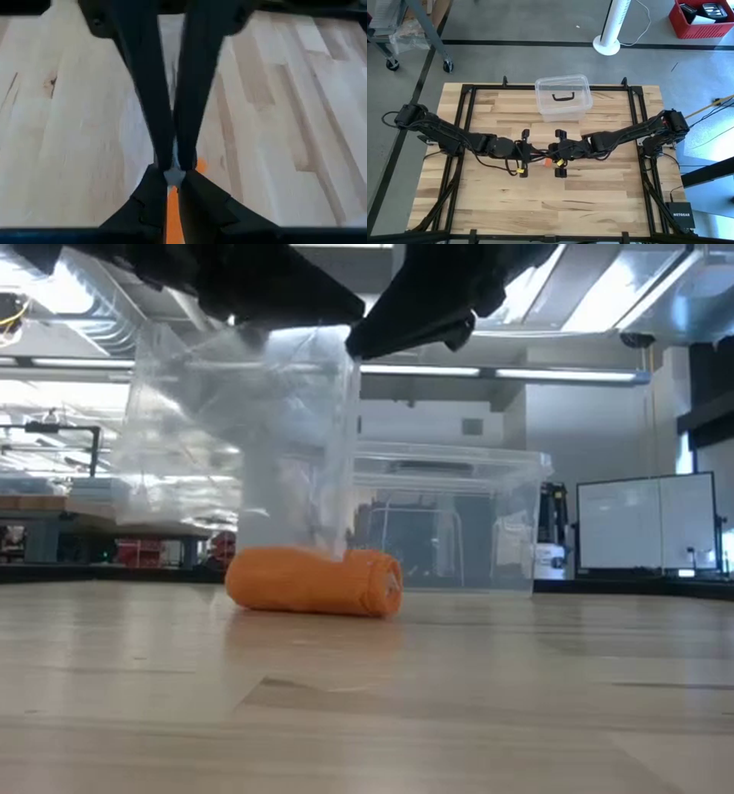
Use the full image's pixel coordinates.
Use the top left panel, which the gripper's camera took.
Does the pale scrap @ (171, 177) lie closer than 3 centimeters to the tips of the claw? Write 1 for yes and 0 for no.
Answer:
1
